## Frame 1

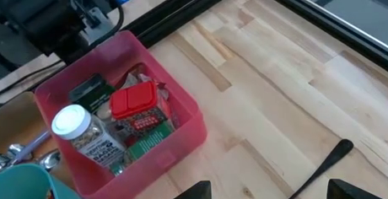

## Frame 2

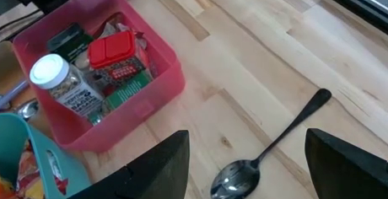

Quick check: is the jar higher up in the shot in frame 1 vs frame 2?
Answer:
no
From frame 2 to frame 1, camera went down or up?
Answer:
up
